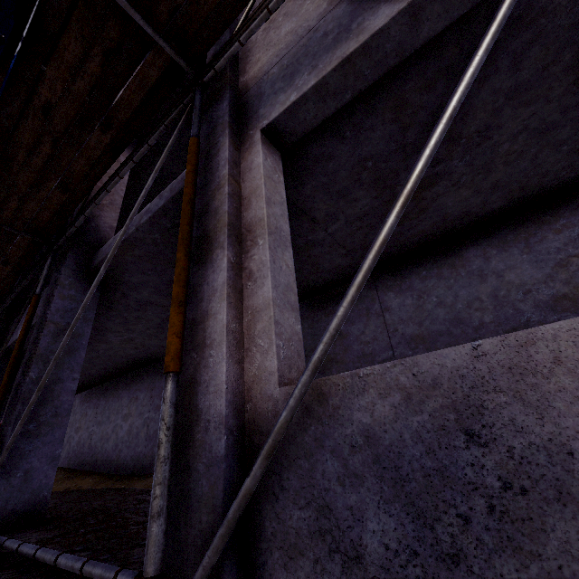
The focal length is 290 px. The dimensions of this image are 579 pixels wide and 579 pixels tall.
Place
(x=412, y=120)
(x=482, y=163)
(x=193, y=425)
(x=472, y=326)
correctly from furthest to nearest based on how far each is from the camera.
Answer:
(x=472, y=326)
(x=482, y=163)
(x=412, y=120)
(x=193, y=425)

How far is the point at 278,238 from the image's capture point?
2.13 m

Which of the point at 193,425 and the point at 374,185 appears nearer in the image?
the point at 193,425

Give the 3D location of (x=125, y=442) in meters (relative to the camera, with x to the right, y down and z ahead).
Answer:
(-5.40, 5.04, 9.52)

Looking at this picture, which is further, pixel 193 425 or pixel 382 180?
pixel 382 180

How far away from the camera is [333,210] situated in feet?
13.9

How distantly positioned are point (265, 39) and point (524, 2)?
2.34 metres

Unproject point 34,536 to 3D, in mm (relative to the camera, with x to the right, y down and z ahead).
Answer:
(-2521, 2449, 2865)

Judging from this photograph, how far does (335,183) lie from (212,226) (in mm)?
2168

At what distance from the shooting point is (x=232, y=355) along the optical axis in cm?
168

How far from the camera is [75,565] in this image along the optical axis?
1533 mm

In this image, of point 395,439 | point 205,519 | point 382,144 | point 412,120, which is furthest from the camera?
point 382,144

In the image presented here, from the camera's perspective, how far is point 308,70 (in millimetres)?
2400

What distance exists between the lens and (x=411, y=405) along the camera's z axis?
1.12 meters

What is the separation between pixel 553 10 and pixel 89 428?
15.6 meters

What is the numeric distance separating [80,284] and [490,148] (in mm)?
6386

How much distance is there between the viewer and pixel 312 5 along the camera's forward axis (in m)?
2.73

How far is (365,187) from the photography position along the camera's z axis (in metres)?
3.90

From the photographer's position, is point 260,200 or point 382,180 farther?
point 382,180

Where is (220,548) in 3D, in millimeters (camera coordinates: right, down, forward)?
(-267, 998, 1115)

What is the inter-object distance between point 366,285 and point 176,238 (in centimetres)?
371

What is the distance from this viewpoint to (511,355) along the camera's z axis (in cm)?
98

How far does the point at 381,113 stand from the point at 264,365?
2878 mm
